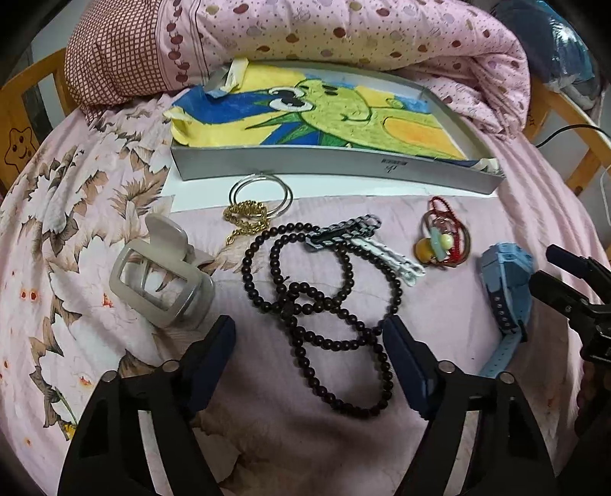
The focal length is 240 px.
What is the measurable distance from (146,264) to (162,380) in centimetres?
9.5

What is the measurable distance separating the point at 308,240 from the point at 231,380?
9.4 centimetres

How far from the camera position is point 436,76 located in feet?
0.966

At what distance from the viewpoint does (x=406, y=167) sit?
0.589ft

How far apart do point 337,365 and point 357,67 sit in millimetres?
412

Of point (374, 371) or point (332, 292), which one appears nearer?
point (374, 371)

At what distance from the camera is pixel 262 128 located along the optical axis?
0.216 m

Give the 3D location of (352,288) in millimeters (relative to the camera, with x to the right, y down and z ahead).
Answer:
(28, 19, 139)

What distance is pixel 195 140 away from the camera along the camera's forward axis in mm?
177

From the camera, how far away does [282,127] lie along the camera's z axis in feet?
0.721

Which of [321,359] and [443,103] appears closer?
[321,359]

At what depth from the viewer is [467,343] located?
4.91 inches

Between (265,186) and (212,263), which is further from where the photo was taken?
(265,186)

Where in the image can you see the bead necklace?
(325, 301)

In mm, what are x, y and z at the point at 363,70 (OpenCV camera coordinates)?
(93, -304, 285)

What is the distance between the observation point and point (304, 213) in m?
0.166

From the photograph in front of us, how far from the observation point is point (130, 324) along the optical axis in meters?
0.108

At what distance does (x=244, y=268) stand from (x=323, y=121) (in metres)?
0.195
